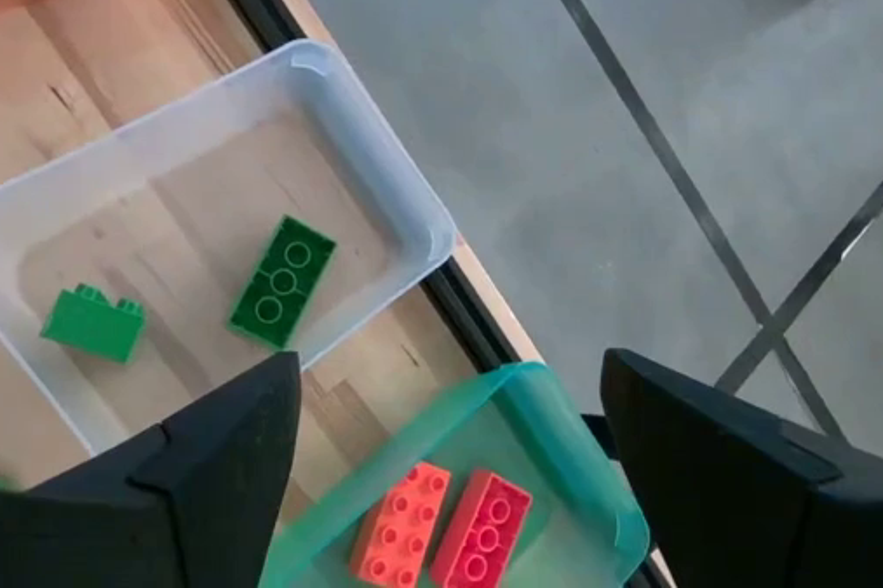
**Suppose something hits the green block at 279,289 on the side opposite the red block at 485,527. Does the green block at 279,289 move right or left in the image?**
Right.

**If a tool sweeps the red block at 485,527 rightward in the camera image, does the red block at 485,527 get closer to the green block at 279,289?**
No.

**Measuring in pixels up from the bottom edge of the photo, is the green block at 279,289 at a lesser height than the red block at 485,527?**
No.

